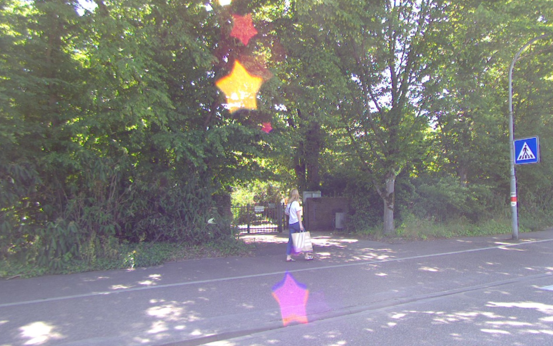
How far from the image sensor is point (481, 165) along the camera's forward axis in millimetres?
15980

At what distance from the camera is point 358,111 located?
1425cm

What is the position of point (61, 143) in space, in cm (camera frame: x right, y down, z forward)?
(-527, -69, 973)

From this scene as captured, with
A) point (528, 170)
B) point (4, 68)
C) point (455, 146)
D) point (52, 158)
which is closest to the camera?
point (52, 158)

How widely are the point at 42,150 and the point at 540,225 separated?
56.7ft

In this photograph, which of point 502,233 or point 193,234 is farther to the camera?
point 502,233

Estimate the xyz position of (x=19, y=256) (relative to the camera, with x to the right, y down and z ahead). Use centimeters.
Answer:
(-484, 151, 742)

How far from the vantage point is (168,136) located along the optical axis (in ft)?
29.4

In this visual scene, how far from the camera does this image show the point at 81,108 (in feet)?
33.0

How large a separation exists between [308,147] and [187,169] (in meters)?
12.9

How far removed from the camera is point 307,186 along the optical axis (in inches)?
872

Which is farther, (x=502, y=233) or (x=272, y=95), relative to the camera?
(x=502, y=233)

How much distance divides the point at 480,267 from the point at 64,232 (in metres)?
8.50

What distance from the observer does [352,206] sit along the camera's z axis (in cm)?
1513

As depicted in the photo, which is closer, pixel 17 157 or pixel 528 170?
pixel 17 157

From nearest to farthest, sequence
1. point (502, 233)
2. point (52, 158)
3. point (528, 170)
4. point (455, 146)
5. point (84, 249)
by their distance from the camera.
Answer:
point (84, 249)
point (52, 158)
point (502, 233)
point (455, 146)
point (528, 170)

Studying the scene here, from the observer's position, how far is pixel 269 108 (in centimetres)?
1104

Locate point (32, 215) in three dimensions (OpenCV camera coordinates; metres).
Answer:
(-5.97, 0.99, 9.68)

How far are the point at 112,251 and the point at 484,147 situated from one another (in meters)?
14.4

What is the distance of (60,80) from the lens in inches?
371

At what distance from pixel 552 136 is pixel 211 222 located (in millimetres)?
17069

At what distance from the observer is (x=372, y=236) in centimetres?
1291

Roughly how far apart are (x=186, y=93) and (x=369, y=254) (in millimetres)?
6469
